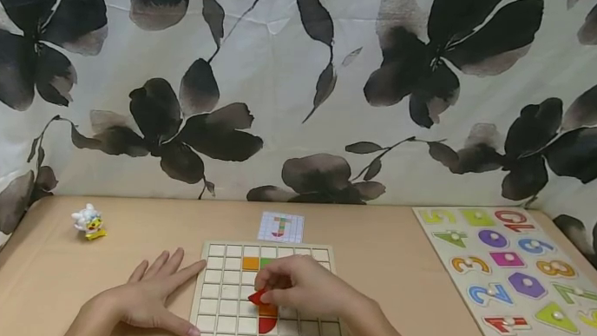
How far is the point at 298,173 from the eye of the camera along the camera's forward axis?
0.745 m

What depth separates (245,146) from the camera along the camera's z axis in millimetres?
682

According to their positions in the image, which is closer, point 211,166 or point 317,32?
point 317,32

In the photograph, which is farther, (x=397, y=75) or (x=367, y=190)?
(x=367, y=190)

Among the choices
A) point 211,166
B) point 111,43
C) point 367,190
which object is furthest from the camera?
point 367,190

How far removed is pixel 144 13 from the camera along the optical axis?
0.503 m

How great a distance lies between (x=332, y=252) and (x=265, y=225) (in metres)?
0.129

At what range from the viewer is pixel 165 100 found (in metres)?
0.617

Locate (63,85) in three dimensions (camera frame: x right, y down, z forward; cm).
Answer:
(-37.9, -14.9, 60.8)

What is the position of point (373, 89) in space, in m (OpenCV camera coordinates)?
(0.109, -0.130, 0.625)

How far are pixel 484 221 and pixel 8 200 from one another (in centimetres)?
83.1

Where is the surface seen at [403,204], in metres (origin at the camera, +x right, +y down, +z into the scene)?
(0.202, 0.080, 0.836)

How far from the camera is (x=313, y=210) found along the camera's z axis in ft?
2.652

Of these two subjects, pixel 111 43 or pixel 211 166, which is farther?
pixel 211 166

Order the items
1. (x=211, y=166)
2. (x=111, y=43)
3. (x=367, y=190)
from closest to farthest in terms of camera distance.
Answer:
(x=111, y=43), (x=211, y=166), (x=367, y=190)

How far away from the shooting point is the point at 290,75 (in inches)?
23.19

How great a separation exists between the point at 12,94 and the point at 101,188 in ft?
0.915

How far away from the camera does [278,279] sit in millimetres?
569

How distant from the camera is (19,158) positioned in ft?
1.883

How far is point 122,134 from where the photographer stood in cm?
65.0

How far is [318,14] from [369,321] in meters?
0.424

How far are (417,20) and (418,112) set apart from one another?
0.165 meters

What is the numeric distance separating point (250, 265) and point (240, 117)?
0.266 metres
